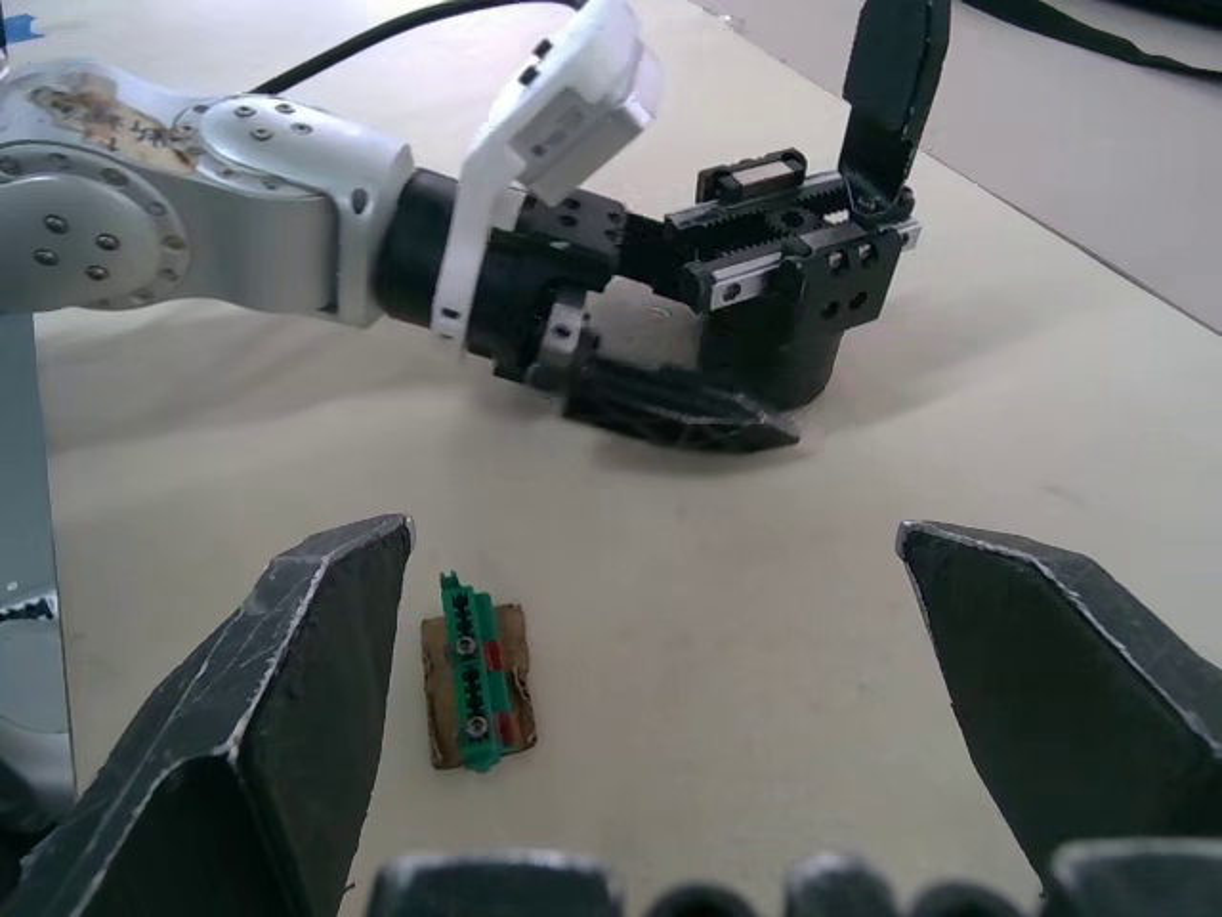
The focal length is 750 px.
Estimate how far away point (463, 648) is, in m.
0.189
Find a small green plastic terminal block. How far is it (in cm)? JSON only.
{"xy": [482, 688], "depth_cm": 18.2}
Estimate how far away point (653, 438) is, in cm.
23.7
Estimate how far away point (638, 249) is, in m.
0.243
